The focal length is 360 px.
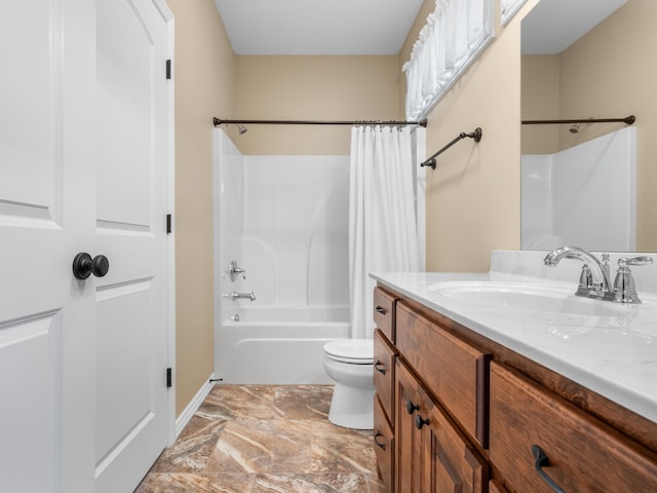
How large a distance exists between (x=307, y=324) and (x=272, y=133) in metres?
1.83

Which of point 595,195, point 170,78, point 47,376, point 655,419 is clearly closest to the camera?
point 655,419

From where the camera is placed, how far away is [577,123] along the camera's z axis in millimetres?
1064

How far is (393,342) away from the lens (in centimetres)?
116

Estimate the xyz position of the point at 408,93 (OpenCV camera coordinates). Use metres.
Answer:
(0.60, -1.14, 2.66)

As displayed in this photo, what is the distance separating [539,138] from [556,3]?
0.42 metres

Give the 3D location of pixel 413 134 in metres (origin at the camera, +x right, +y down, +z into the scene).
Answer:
(0.62, -0.82, 2.58)

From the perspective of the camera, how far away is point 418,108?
8.07ft

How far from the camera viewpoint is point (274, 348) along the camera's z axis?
250 cm

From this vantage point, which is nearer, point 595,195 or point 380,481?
point 595,195

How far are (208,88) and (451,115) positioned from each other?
5.13ft

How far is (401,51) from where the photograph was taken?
3.17 metres

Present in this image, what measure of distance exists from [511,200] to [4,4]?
62.2 inches

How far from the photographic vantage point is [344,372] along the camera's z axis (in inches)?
73.1

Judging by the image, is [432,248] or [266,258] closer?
[432,248]

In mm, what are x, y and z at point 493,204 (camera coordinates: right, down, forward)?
(728, -184, 1569)

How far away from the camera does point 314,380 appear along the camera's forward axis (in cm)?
249

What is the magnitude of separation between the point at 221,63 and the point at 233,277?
1.65 m

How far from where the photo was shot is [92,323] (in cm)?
95

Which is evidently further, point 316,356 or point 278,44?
point 278,44

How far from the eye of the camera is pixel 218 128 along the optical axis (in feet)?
8.16

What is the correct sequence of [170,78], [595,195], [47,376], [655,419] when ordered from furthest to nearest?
1. [170,78]
2. [595,195]
3. [47,376]
4. [655,419]

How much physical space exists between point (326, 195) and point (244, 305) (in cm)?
126
